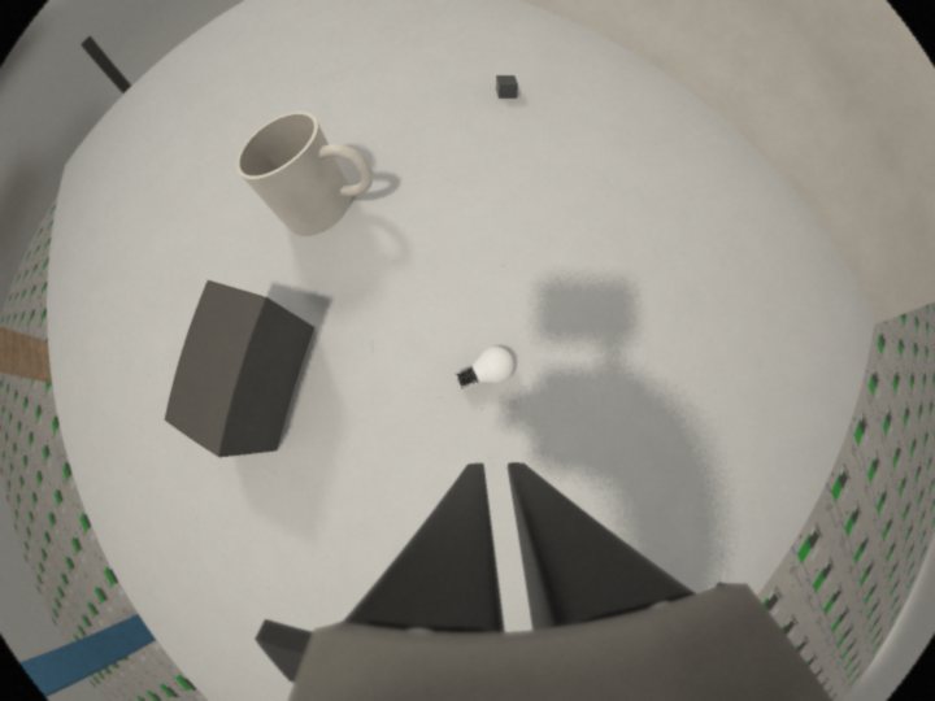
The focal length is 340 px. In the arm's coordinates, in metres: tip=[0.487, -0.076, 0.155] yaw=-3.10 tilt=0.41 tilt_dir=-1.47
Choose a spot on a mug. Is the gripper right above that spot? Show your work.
Mug: at (304, 179)
Spot straight below the gripper: (484, 441)
Gap right in the picture ≈ -0.139 m
Gap up in the picture ≈ 0.191 m
Picture right, in the arm's axes = (cos(yaw), sin(yaw)) = (cos(-3.10), sin(-3.10)) = (-0.999, -0.042)
Picture up, in the arm's axes = (-sin(yaw), cos(yaw)) = (0.042, -0.999)
Move = gap right × picture right + gap up × picture up = -0.139 × (-0.999, -0.042) + 0.191 × (0.042, -0.999) = (0.147, -0.185) m
Target = tip + move = (0.487, -0.076) + (0.147, -0.185) = (0.634, -0.261) m
Distance to move = √(0.147² + (-0.185)²) = 0.236 m
Lined up (within 0.02 m)? 0.236 ≥ 0.02, so no
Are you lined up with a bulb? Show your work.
Bulb: at (488, 368)
Spot straight below the gripper: (484, 441)
Gap right in the picture ≈ 0.002 m
Gap up in the picture ≈ 0.053 m
Picture right, in the arm's axes = (cos(yaw), sin(yaw)) = (cos(-3.10), sin(-3.10)) = (-0.999, -0.042)
Picture up, in the arm's axes = (-sin(yaw), cos(yaw)) = (0.042, -0.999)
Move = gap right × picture right + gap up × picture up = 0.002 × (-0.999, -0.042) + 0.053 × (0.042, -0.999) = (0.000, -0.053) m
Target = tip + move = (0.487, -0.076) + (0.000, -0.053) = (0.487, -0.129) m
Distance to move = √(0.000² + (-0.053)²) = 0.053 m
Lined up (within 0.02 m)? 0.053 ≥ 0.02, so no
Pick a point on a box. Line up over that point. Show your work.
Box: at (236, 371)
Spot straight below the gripper: (484, 441)
Gap right in the picture ≈ -0.159 m
Gap up in the picture ≈ 0.040 m
Picture right, in the arm's axes = (cos(yaw), sin(yaw)) = (cos(-3.10), sin(-3.10)) = (-0.999, -0.042)
Picture up, in the arm's axes = (-sin(yaw), cos(yaw)) = (0.042, -0.999)
Move = gap right × picture right + gap up × picture up = -0.159 × (-0.999, -0.042) + 0.040 × (0.042, -0.999) = (0.161, -0.033) m
Target = tip + move = (0.487, -0.076) + (0.161, -0.033) = (0.648, -0.109) m
Distance to move = √(0.161² + (-0.033)²) = 0.164 m
Lined up before moving (within 0.02 m)? 0.164 ≥ 0.02, so no
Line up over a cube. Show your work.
Cube: at (507, 86)
Spot straight below the gripper: (484, 441)
Gap right in the picture ≈ 0.030 m
Gap up in the picture ≈ 0.372 m
Picture right, in the arm's axes = (cos(yaw), sin(yaw)) = (cos(-3.10), sin(-3.10)) = (-0.999, -0.042)
Picture up, in the arm's axes = (-sin(yaw), cos(yaw)) = (0.042, -0.999)
Move = gap right × picture right + gap up × picture up = 0.030 × (-0.999, -0.042) + 0.372 × (0.042, -0.999) = (-0.014, -0.373) m
Target = tip + move = (0.487, -0.076) + (-0.014, -0.373) = (0.473, -0.449) m
Distance to move = √((-0.014)² + (-0.373)²) = 0.373 m
Lined up before moving (within 0.02 m)? 0.373 ≥ 0.02, so no
